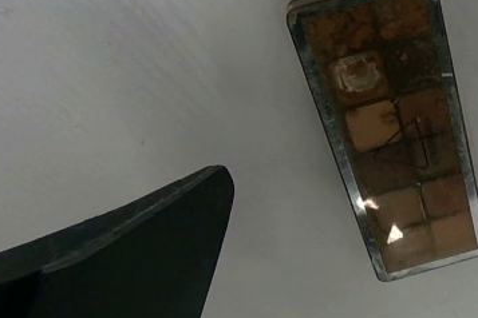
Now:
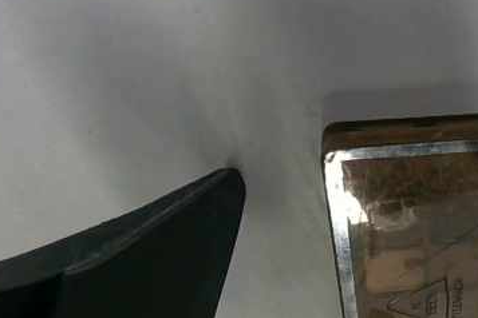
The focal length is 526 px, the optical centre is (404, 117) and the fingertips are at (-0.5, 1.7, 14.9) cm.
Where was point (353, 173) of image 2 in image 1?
[314, 31]
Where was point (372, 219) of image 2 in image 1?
[344, 81]
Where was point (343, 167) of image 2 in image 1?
[304, 25]
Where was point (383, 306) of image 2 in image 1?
[371, 157]
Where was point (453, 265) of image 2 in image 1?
[420, 111]
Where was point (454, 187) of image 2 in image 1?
[400, 33]
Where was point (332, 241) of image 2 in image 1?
[316, 107]
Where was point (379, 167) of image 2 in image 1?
[333, 21]
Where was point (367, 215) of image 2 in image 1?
[339, 77]
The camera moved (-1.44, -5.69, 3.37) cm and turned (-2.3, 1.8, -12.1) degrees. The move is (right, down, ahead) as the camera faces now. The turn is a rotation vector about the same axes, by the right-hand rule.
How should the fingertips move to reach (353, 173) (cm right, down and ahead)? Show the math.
In image 1: (314, 31)
Lens distortion: small
Without the rotation = (314, 31) rotated by (2.3, -1.8, 12.1) degrees = (319, -10)
Shift in y = -10 − 173 = -183 px
Pixels from centre = -10 − 117 = -127 px
Depth = (focal length × move down − pixels from centre × move ahead) / shift = (526 × (-5.69) − (-127) × 3.37) / (-183) = (-2992.94 − (-427.99)) / (-183) = -2564.95 / (-183) = 14.0 cm
Right of the camera = (x − centre x) × depth / focal length = (353 − 404) × 14.0 / 526 = -1.4 cm
Down from the camera = (y − centre y) × depth / focal length = (173 − 117) × 14.0 / 526 = 1.5 cm
Offset = (right, down, depth) − fingertips = (-1.4, 1.5, 14.0) − (-0.5, 1.7, 14.9) = (-0.9, -0.2, -0.9) cm
Between the fingers? yes
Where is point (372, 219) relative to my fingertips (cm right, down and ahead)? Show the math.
In image 1: (344, 81)
Lens distortion: small
Without the rotation = (344, 81) rotated by (2.3, -1.8, 12.1) degrees = (338, 46)
Shift in y = 46 − 219 = -173 px
Pixels from centre = 46 − 117 = -71 px
Depth = (focal length × move down − pixels from centre × move ahead) / shift = (526 × (-5.69) − (-71) × 3.37) / (-173) = (-2992.94 − (-239.27)) / (-173) = -2753.67 / (-173) = 15.9 cm
Right of the camera = (x − centre x) × depth / focal length = (372 − 404) × 15.9 / 526 = -1.0 cm
Down from the camera = (y − centre y) × depth / focal length = (219 − 117) × 15.9 / 526 = 3.1 cm
Offset = (right, down, depth) − fingertips = (-1.0, 3.1, 15.9) − (-0.5, 1.7, 14.9) = (-0.5, 1.4, 1.0) cm
Between the fingers? maybe
